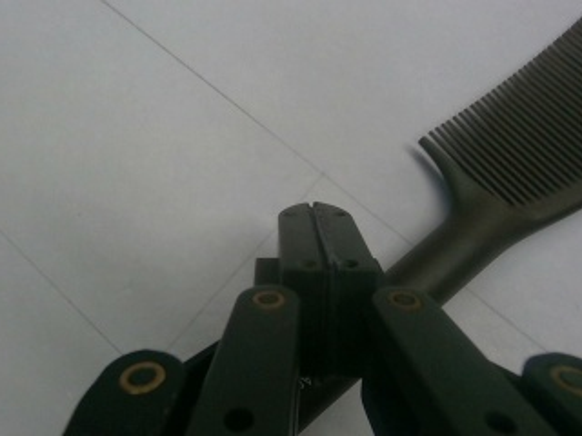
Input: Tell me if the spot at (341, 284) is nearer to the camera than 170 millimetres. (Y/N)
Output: Y
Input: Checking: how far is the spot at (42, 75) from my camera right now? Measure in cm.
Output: 15.2 centimetres
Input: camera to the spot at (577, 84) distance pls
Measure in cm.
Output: 14.2 centimetres
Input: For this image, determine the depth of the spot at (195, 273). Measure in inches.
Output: 5.4 inches
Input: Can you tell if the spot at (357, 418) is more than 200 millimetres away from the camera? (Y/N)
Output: N
